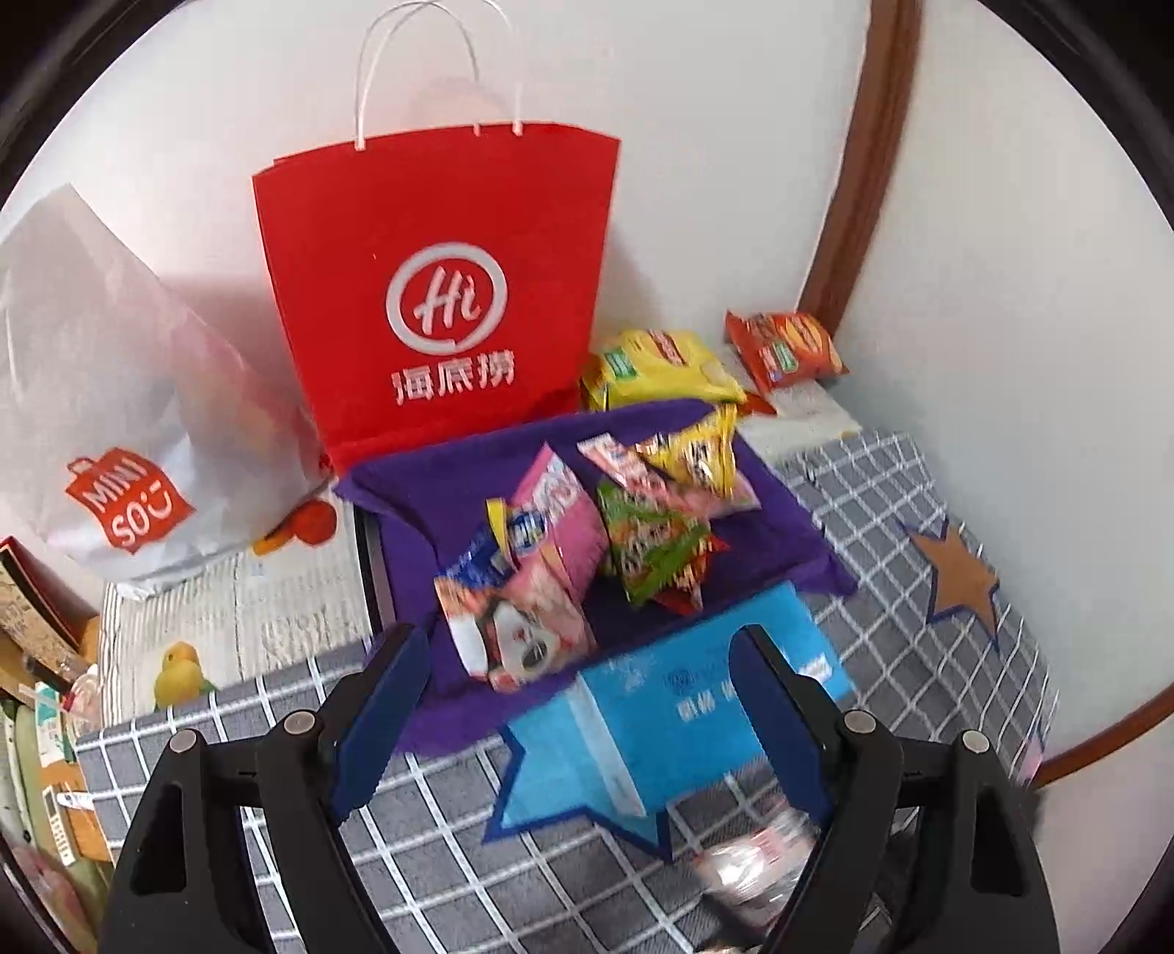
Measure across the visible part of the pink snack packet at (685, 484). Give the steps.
Real size ≈ 15.9 cm
Opposite edges: (581, 454), (760, 507)
Apparent size = √((760 - 581)² + (507 - 454)²) = 187 px
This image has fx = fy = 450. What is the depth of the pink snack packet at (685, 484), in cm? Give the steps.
Depth = focal length · real size / apparent size = 450 · 15.9 / 187 = 38.3 cm
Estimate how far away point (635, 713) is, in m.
0.21
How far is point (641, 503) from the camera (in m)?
0.31
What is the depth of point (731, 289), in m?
0.55
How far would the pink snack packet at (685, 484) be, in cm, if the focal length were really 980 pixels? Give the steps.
Depth = focal length · real size / apparent size = 980 · 15.9 / 187 = 83.3 cm
